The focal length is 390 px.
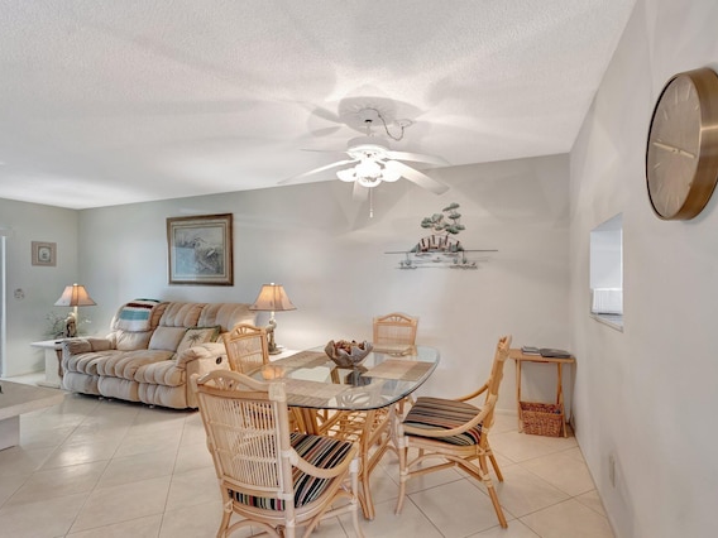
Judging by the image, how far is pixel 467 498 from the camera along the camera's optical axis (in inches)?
92.7

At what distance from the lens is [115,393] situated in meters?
4.28

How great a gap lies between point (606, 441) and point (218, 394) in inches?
82.0

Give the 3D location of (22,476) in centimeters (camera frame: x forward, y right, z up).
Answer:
(279, -231, -143)

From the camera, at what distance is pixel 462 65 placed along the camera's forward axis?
2027 mm

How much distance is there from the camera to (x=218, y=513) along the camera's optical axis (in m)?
2.29

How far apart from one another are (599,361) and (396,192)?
100 inches

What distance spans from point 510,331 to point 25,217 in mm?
6654

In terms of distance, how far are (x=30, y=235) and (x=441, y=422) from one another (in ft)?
21.1

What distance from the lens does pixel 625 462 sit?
175 cm

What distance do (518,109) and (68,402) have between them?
17.4ft

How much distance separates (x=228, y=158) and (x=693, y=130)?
11.6 ft

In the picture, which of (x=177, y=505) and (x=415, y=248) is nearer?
(x=177, y=505)

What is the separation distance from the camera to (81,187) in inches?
193

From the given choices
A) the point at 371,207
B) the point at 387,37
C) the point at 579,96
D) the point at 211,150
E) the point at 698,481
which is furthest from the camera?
the point at 371,207

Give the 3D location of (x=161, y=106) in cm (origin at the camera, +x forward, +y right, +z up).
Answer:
(260, -128, 106)

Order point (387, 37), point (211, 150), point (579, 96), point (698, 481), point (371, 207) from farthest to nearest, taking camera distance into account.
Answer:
point (371, 207) → point (211, 150) → point (579, 96) → point (387, 37) → point (698, 481)

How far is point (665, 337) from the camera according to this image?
4.19 feet

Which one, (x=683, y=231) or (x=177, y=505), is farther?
(x=177, y=505)

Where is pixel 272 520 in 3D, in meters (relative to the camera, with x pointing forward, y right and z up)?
(1.60, -0.35, -1.03)

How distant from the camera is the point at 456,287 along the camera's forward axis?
3.88 metres

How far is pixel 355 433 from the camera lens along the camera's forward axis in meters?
2.79
